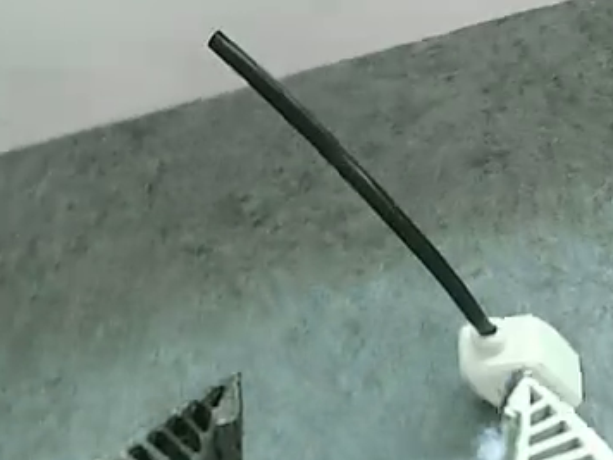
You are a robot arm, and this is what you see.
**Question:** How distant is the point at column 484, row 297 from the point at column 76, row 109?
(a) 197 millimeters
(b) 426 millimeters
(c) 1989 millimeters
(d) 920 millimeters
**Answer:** a

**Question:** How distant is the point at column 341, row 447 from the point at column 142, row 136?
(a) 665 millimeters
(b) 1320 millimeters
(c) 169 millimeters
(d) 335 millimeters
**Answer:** c

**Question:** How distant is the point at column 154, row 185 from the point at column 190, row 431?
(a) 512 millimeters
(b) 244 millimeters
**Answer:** b

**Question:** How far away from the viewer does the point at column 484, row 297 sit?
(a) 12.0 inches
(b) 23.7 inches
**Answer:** a

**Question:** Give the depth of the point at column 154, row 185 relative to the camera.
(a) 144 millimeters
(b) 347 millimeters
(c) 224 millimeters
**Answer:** b

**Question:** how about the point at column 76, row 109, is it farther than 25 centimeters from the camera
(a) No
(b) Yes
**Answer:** b

